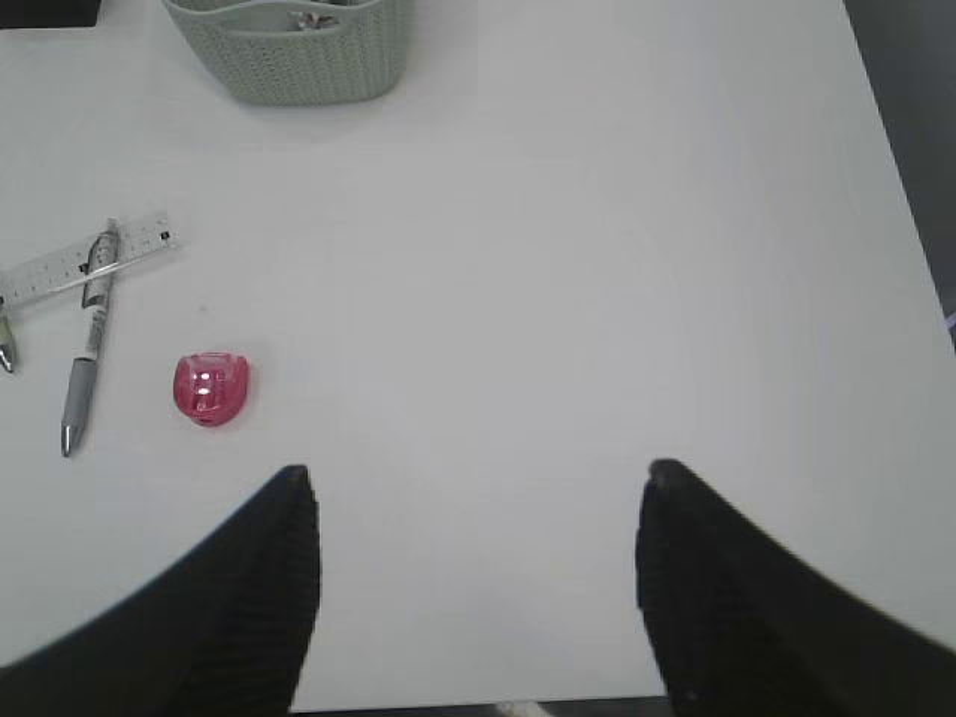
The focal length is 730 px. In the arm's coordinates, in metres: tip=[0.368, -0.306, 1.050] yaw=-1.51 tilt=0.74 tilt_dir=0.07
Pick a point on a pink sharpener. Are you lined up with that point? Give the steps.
Pink sharpener: at (211, 381)
Where the gripper would land if lowered straight down: (467, 541)
Gap right in the picture ~ -0.141 m
Gap up in the picture ~ 0.087 m
Picture right, in the arm's axes = (cos(yaw), sin(yaw)) = (cos(-1.51), sin(-1.51)) = (0.061, -0.998)
Picture up, in the arm's axes = (-sin(yaw), cos(yaw)) = (0.998, 0.061)
Move = gap right * picture right + gap up * picture up = -0.141 * (0.061, -0.998) + 0.087 * (0.998, 0.061) = (0.078, 0.146) m
New position = tip + move = (0.368, -0.306) + (0.078, 0.146) = (0.446, -0.160) m
Distance to move = sqrt(0.078**2 + 0.146**2) = 0.166 m
Lined up (within 0.02 m)? 0.166 >= 0.02, so no
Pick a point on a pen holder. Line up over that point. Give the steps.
Pen holder: at (274, 51)
Where the gripper would land if lowered straight down: (467, 541)
Gap right in the picture ~ -0.115 m
Gap up in the picture ~ 0.284 m
Picture right, in the arm's axes = (cos(yaw), sin(yaw)) = (cos(-1.51), sin(-1.51)) = (0.061, -0.998)
Picture up, in the arm's axes = (-sin(yaw), cos(yaw)) = (0.998, 0.061)
Move = gap right * picture right + gap up * picture up = -0.115 * (0.061, -0.998) + 0.284 * (0.998, 0.061) = (0.276, 0.132) m
New position = tip + move = (0.368, -0.306) + (0.276, 0.132) = (0.644, -0.174) m
Distance to move = sqrt(0.276**2 + 0.132**2) = 0.306 m
Lined up before the move (within 0.02 m)? 0.306 >= 0.02, so no
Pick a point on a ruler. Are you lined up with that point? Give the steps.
Ruler: at (48, 275)
Where the gripper would land if lowered straight down: (467, 541)
Gap right in the picture ~ -0.253 m
Gap up in the picture ~ 0.159 m
Picture right, in the arm's axes = (cos(yaw), sin(yaw)) = (cos(-1.51), sin(-1.51)) = (0.061, -0.998)
Picture up, in the arm's axes = (-sin(yaw), cos(yaw)) = (0.998, 0.061)
Move = gap right * picture right + gap up * picture up = -0.253 * (0.061, -0.998) + 0.159 * (0.998, 0.061) = (0.143, 0.262) m
New position = tip + move = (0.368, -0.306) + (0.143, 0.262) = (0.511, -0.044) m
Distance to move = sqrt(0.143**2 + 0.262**2) = 0.298 m
Lined up (within 0.02 m)? 0.298 >= 0.02, so no
